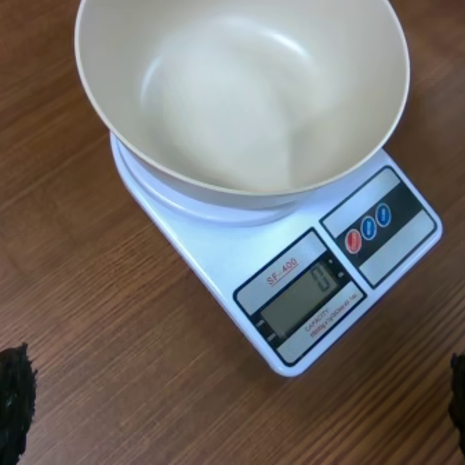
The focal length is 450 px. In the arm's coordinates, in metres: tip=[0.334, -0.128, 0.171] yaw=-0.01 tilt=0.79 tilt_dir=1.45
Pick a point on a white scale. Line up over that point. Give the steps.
White scale: at (298, 264)
Going straight down, the gripper lands at: (214, 372)
Offset right in the image ~ 0.048 m
Offset up in the image ~ 0.063 m
Image right, in the arm's axes = (cos(yaw), sin(yaw)) = (cos(-0.01), sin(-0.01)) = (1.000, -0.010)
Image up, in the arm's axes = (-sin(yaw), cos(yaw)) = (0.010, 1.000)
Move = offset right * image right + offset up * image up = 0.048 * (1.000, -0.010) + 0.063 * (0.010, 1.000) = (0.049, 0.063) m
New position = tip + move = (0.334, -0.128) + (0.049, 0.063) = (0.383, -0.065) m
Length of the move = sqrt(0.049**2 + 0.063**2) = 0.080 m
Lined up to begin with (within 0.02 m)? 0.080 >= 0.02, so no
